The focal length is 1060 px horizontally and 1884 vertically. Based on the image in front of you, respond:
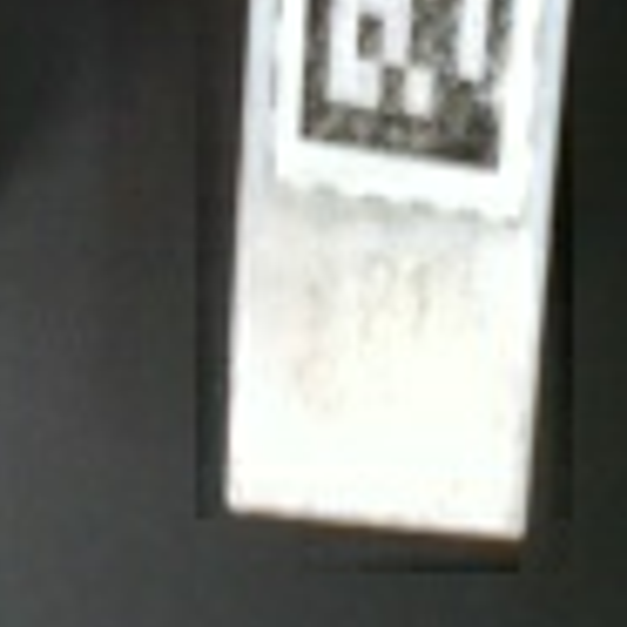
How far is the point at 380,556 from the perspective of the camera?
0.458 feet

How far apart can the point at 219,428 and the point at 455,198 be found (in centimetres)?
4.5

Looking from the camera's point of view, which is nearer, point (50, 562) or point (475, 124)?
point (475, 124)

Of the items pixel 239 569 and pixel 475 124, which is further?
pixel 239 569

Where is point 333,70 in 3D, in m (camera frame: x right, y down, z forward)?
(0.002, -0.013, 0.099)

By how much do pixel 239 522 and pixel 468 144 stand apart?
0.050 metres

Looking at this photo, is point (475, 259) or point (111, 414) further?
point (111, 414)

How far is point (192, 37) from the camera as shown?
5.05 inches

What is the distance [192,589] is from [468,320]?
50mm

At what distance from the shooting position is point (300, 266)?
0.333 ft

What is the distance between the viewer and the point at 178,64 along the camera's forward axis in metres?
0.129

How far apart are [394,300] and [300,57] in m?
0.016

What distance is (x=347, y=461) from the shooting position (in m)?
0.104

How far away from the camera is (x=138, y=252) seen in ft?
0.432

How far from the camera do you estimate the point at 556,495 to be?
140 millimetres

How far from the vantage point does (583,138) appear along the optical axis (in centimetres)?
13.3

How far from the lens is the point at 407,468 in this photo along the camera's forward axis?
0.105 metres

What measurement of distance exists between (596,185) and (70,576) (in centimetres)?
7.2

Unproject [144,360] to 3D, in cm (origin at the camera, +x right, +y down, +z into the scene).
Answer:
(-2.1, 0.3, 13.4)

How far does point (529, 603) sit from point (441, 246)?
0.050 m

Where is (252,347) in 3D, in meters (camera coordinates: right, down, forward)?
(-0.006, 0.002, 0.102)
